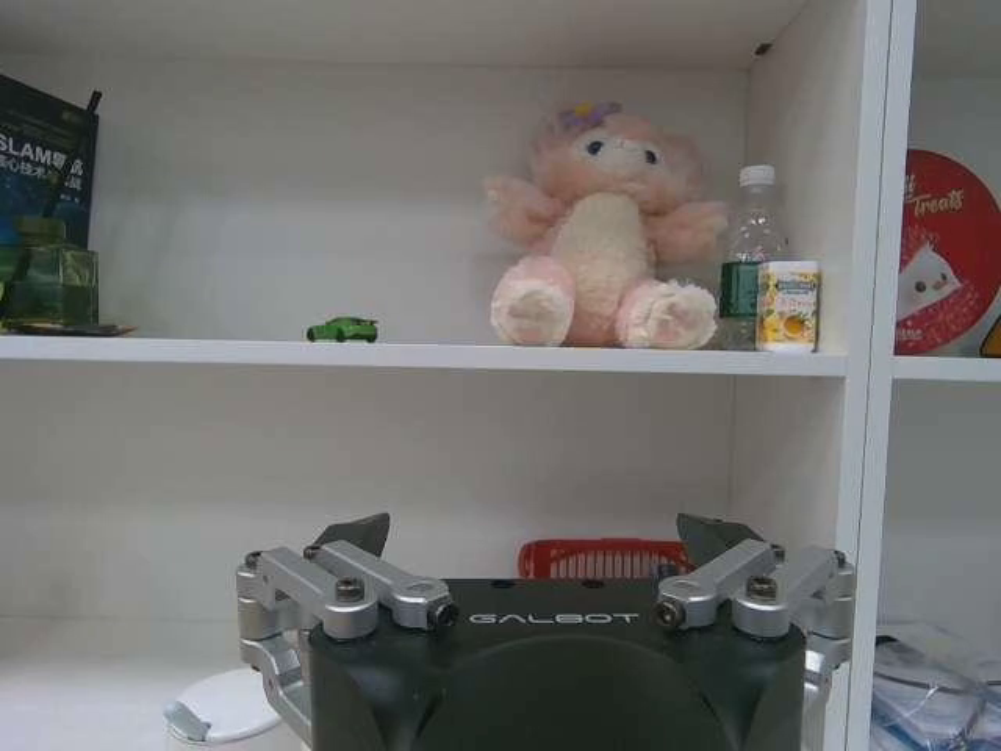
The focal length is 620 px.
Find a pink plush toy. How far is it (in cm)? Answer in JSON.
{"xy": [610, 210], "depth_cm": 60.8}
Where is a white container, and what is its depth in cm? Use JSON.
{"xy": [224, 712], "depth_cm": 41.6}
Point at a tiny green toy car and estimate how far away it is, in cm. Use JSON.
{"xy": [338, 329], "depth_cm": 58.4}
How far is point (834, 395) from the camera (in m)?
0.513
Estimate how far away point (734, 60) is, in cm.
68.7
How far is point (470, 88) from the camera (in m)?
0.714
